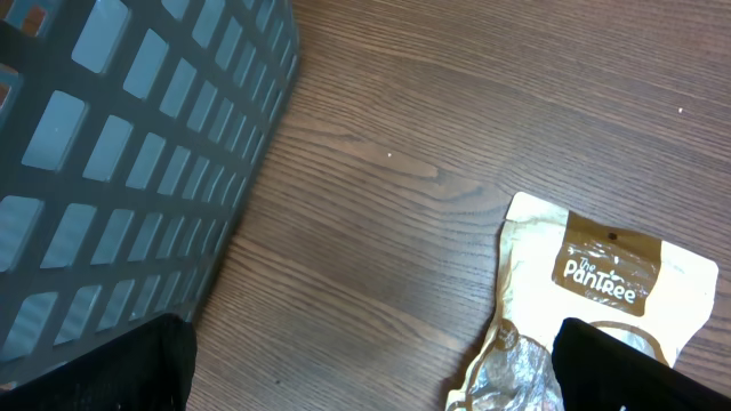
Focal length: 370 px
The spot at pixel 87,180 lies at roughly 0.141 m from the camera.
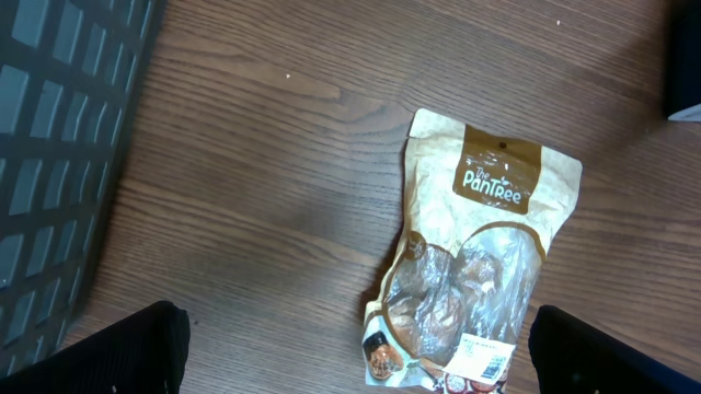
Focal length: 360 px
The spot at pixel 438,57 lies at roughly 0.300 m from the camera.
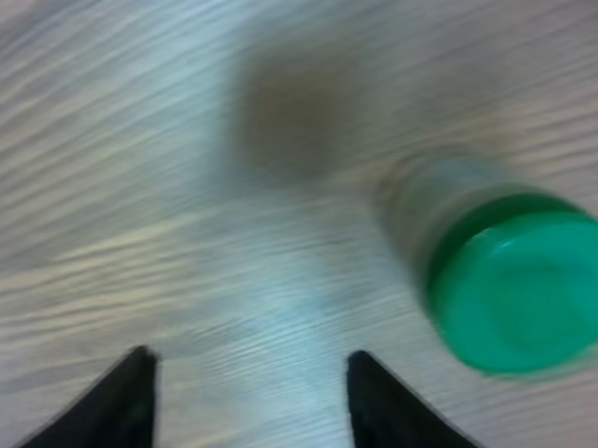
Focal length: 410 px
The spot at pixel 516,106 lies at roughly 0.197 m from the camera.
